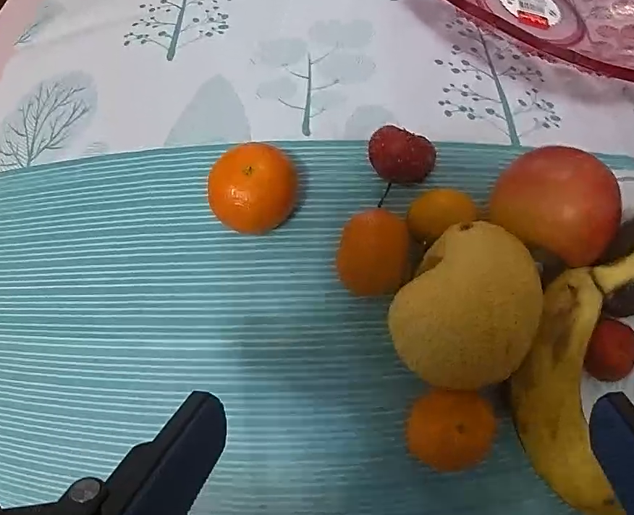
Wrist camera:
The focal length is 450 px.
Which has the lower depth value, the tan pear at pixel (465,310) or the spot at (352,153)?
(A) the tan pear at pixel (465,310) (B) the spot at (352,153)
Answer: (A) the tan pear at pixel (465,310)
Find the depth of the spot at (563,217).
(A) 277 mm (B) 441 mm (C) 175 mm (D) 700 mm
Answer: (C) 175 mm
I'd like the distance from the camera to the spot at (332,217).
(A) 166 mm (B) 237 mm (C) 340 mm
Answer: (B) 237 mm
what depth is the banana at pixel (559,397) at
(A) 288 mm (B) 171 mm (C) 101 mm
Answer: (B) 171 mm
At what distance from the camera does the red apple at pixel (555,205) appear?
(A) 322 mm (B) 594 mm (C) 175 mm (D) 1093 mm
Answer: (C) 175 mm
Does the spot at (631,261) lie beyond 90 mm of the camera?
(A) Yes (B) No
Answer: (A) Yes
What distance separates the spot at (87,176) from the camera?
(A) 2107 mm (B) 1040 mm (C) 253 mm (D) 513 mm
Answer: (C) 253 mm
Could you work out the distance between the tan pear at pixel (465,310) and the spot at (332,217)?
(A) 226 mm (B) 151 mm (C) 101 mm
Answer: (C) 101 mm
